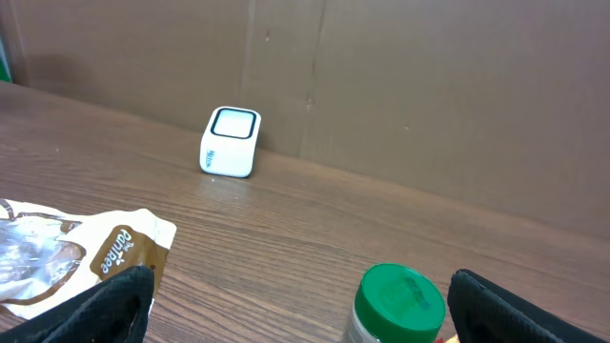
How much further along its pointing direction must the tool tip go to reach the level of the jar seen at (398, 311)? Approx. 0.084 metres.
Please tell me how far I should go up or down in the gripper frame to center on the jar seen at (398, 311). 0.109 metres down.
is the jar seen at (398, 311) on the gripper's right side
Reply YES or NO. YES
